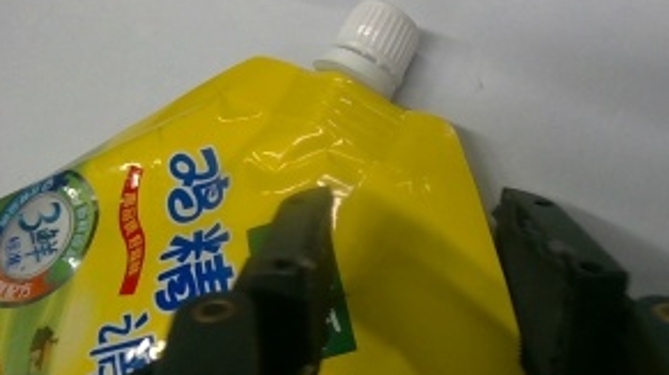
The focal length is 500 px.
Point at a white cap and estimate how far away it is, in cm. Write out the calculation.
Location: (373, 42)
Opposite edges: (341, 30), (410, 63)
Span in the image = sqrt((410 - 341)**2 + (63 - 30)**2) = 76 px
Real span ~ 2.1 cm
Depth = focal length * real span / span in the image = 500 * 2.1 / 76 = 13.8 cm
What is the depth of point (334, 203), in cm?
9.6
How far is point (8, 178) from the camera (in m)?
0.198
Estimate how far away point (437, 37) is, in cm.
14.1
